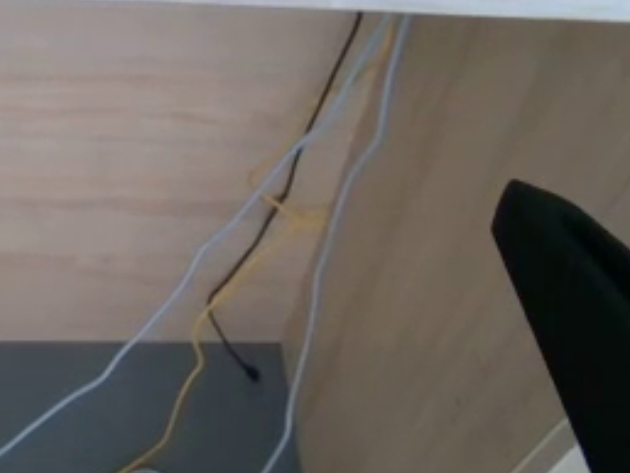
Q1. What distance separates pixel (x=143, y=243) from pixel (x=126, y=368)?
(A) 0.113 m
(B) 0.056 m
(C) 0.462 m
(D) 0.228 m
A1. (D) 0.228 m

Q2. Looking at this photo, what's the depth of pixel (x=143, y=243)?
(A) 2.152 m
(B) 4.300 m
(C) 1.077 m
A2. (C) 1.077 m

Q3. Does the camera see pixel (x=444, y=251) from a shorter distance than pixel (x=376, y=256)?
(A) No
(B) Yes
A3. (B) Yes

